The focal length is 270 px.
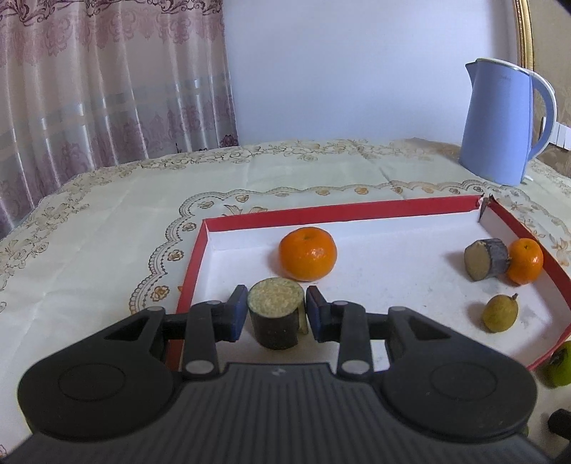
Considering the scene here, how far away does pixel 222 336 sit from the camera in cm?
9.8

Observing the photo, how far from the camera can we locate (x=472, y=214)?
25.4cm

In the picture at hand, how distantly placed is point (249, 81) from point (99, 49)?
0.690 metres

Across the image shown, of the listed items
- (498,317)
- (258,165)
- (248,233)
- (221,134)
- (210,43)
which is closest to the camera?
(498,317)

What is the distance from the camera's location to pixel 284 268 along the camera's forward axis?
0.663ft

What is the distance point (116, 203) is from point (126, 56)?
0.628m

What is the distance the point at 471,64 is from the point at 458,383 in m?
0.567

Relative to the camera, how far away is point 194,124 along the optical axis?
1065 mm

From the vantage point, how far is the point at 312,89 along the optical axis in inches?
39.90

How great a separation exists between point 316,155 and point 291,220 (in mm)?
270

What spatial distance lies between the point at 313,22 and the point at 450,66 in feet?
1.882

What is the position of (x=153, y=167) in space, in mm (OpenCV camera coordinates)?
(-254, -121, 492)

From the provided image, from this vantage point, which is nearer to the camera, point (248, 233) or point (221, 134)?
point (248, 233)

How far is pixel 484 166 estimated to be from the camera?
379mm

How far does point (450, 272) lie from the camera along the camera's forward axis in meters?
0.202

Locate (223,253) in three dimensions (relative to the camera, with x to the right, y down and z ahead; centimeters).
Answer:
(-5.1, 2.5, 24.3)

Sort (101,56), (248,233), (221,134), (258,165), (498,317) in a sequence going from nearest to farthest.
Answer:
(498,317)
(248,233)
(258,165)
(101,56)
(221,134)

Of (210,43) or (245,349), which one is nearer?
(245,349)

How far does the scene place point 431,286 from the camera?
19.2cm

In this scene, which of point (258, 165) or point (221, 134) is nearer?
point (258, 165)

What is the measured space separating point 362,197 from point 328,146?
0.234 meters

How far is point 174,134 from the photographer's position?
3.204 feet

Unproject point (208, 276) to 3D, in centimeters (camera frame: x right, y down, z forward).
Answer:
(-5.9, 4.2, 22.0)
